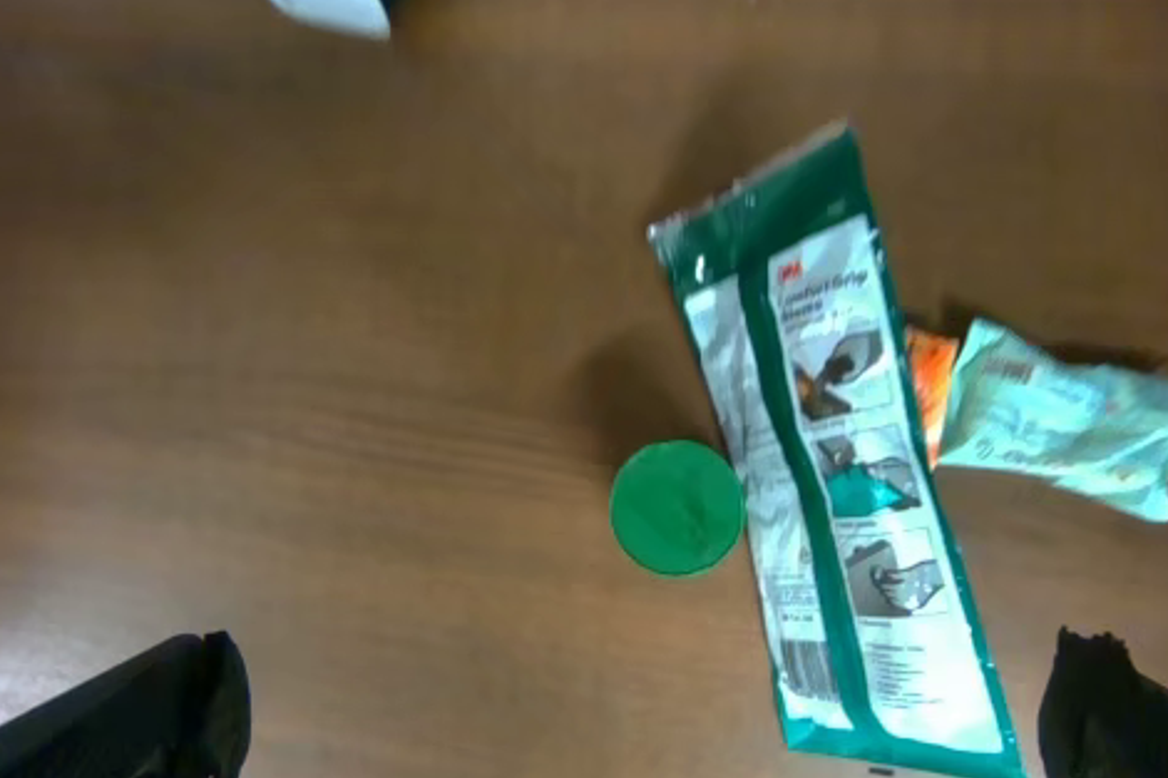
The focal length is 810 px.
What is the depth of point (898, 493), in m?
0.36
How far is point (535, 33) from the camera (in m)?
0.52
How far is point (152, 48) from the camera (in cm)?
55.5
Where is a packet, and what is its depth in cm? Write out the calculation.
Pixel: (774, 262)
Edges: (749, 180), (908, 767)
Size in the image = √((908 − 749)² + (767 − 180)²) = 608 px
Real size ≈ 29.8 cm
Depth = focal length × real size ÷ size in the image = 810 × 29.8 ÷ 608 = 39.7 cm
